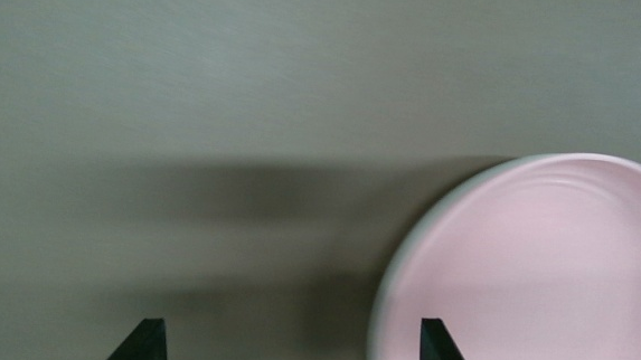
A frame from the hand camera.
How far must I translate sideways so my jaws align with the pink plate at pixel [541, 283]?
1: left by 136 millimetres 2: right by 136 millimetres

2

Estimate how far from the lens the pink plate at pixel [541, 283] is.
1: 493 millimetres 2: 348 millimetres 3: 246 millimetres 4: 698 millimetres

3

